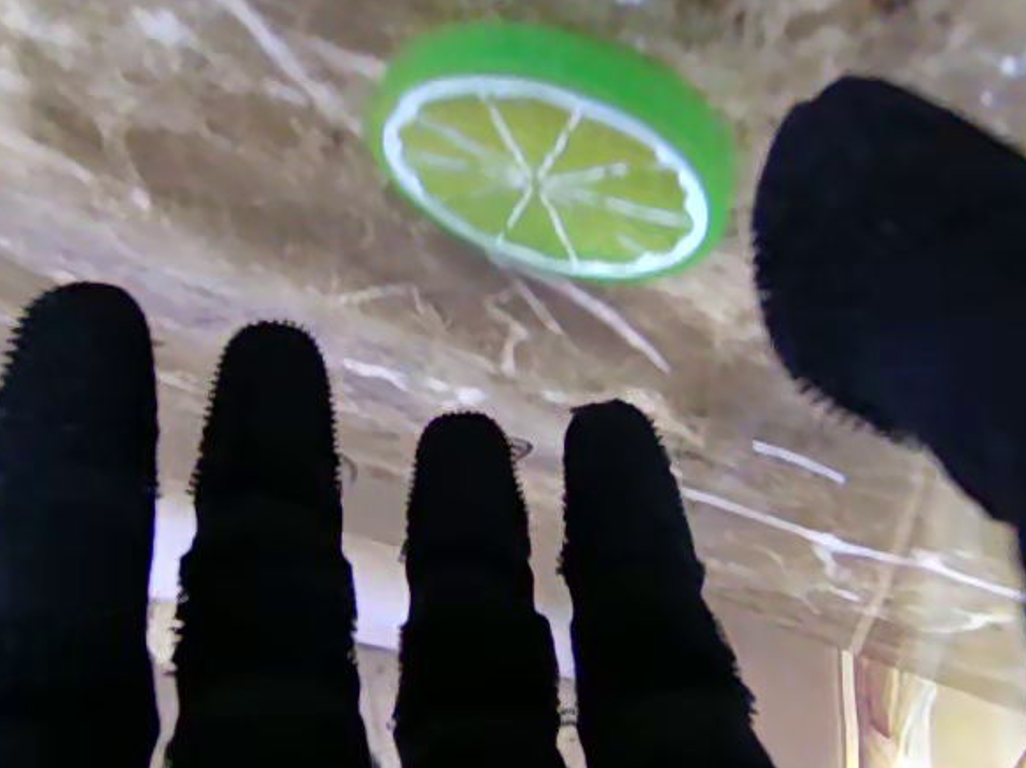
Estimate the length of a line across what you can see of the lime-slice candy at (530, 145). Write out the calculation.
True size ≈ 5.0 cm
Endpoints: (378, 103), (729, 201)
Size in the image = √((729 - 378)² + (201 - 103)²) = 364 px
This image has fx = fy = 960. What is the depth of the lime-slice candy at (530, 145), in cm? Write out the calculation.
Distance = focal length × true size / size in the image = 960 × 5.0 / 364 = 13.2 cm
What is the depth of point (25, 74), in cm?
18.0
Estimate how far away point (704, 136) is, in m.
0.12
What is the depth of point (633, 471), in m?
0.14
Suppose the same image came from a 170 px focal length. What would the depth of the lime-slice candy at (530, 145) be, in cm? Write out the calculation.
Distance = focal length × true size / size in the image = 170 × 5.0 / 364 = 2.3 cm
